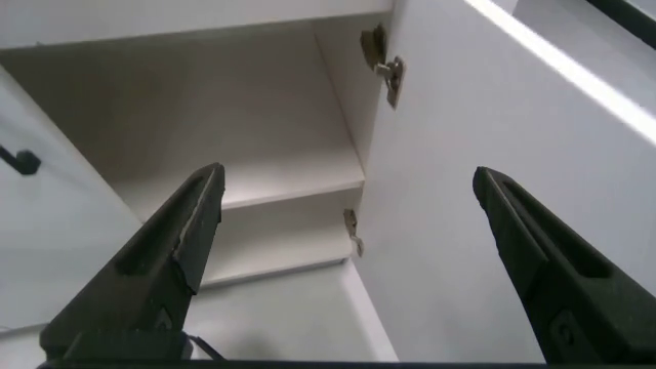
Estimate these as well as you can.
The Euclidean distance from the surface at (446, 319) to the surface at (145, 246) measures 0.419 m.
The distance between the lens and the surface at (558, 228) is 0.089 m.
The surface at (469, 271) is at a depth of 0.337 m.
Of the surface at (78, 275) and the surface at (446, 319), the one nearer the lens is the surface at (446, 319).
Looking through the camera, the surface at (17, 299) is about 0.605 m away.
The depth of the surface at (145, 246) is 0.081 m.
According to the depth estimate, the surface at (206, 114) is 0.642 m from the camera.
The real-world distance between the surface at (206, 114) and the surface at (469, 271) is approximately 0.533 m.
